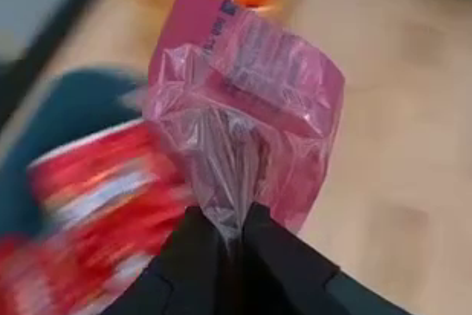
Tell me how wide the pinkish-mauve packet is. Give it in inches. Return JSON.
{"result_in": 1.7}
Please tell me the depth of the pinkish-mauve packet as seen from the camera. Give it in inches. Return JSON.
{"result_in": 4.2}
